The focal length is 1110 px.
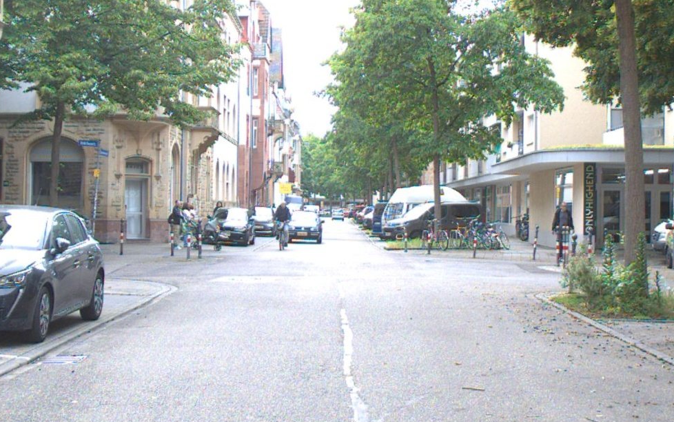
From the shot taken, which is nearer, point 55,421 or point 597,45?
point 55,421

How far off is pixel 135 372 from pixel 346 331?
152 inches

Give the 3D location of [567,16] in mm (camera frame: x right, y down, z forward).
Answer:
(6199, -4985, 29997)

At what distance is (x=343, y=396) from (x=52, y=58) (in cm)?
2308

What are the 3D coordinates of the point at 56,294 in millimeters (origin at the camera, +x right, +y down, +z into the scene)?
(-3254, 919, 12832)

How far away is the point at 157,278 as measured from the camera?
2384cm

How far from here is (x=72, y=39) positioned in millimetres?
30644

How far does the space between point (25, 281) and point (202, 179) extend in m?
41.5

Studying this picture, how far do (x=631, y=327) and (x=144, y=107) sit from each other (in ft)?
76.8

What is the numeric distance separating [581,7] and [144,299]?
15912mm

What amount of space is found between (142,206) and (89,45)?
12001 millimetres

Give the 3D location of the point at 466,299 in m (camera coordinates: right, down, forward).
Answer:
(2.10, 1.36, 18.03)

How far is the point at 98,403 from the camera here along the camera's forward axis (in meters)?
8.74

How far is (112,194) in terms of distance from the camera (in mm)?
41151

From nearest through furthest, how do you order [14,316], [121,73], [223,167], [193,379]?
[193,379] < [14,316] < [121,73] < [223,167]

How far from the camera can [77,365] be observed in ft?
35.5

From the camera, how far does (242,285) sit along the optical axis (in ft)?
70.4

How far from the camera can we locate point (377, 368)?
1047cm

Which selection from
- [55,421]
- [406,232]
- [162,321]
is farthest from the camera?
[406,232]

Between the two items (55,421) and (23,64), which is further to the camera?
(23,64)

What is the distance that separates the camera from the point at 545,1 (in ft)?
94.9

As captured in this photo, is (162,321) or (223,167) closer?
(162,321)

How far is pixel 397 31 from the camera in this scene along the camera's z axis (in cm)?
4444
